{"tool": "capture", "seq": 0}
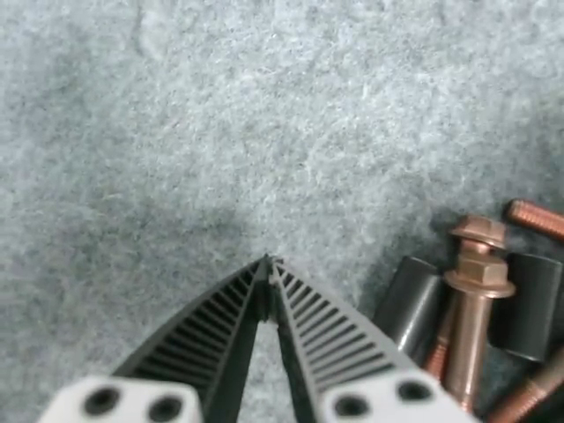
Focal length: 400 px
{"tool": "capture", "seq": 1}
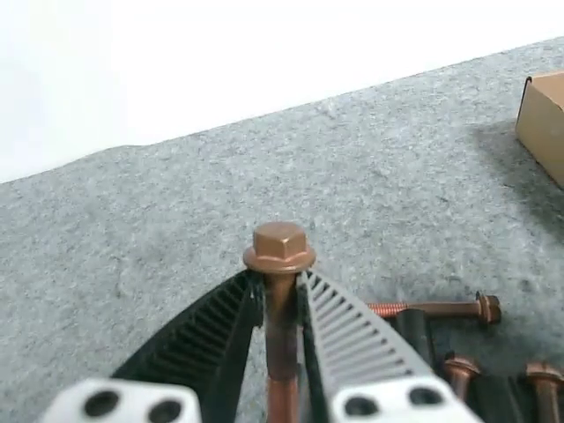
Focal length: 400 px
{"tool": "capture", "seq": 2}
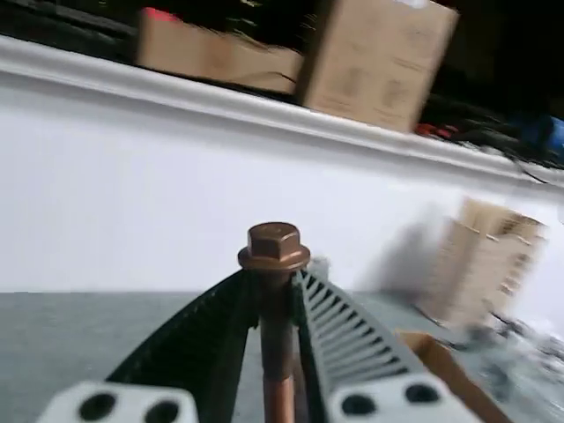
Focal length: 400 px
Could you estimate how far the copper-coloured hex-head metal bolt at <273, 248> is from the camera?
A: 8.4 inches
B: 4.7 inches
B
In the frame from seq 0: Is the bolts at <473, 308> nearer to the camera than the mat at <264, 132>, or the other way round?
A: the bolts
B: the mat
A
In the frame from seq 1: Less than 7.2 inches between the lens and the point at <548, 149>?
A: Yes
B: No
B
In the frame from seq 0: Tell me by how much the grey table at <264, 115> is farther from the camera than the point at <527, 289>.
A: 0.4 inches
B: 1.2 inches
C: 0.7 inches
B
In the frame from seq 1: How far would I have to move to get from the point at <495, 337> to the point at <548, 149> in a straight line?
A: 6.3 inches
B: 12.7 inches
A
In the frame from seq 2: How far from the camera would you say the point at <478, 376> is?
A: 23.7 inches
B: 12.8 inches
A
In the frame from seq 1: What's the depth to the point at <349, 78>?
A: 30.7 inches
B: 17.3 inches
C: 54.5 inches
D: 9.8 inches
B
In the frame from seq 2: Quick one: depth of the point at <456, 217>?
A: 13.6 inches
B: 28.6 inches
B
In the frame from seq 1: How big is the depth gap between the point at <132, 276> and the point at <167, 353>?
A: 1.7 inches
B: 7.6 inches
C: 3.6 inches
B
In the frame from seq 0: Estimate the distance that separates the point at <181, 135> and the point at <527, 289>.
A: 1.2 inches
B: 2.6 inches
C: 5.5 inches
C
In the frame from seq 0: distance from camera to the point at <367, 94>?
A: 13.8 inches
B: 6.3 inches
B
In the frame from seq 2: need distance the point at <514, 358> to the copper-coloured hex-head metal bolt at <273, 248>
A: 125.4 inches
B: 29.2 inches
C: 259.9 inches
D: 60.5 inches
B
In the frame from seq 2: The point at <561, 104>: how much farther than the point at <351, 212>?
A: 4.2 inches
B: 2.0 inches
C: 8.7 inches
C
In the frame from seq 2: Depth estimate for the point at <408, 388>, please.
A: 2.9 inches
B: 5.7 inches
A
